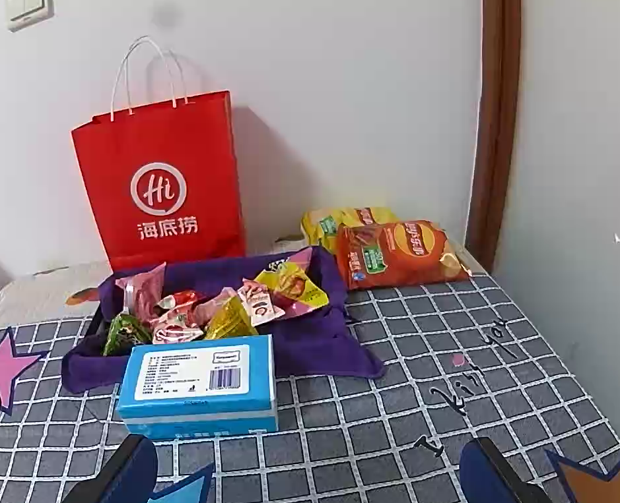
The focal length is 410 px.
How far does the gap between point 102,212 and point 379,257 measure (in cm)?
42.2

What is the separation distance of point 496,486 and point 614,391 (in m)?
0.57

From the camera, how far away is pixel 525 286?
697mm

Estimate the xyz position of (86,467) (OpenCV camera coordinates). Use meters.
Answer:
(-0.232, 0.209, 0.325)

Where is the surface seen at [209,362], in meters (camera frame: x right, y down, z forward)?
(-0.100, 0.107, 0.382)

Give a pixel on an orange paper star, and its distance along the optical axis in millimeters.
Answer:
[612,500], 257 millimeters

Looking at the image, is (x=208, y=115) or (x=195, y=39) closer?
(x=208, y=115)

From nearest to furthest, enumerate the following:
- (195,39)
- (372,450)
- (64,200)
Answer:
(372,450), (195,39), (64,200)

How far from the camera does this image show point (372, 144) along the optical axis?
717mm

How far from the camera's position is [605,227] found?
1.575 feet

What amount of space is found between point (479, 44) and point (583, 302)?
1.615ft

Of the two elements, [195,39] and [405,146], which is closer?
[195,39]

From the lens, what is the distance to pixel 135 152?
0.53 meters

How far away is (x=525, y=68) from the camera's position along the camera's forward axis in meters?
0.61

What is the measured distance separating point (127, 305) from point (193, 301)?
0.10 m

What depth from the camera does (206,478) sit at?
12.84 inches

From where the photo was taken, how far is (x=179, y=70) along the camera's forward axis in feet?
1.95

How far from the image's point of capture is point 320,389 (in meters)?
0.42
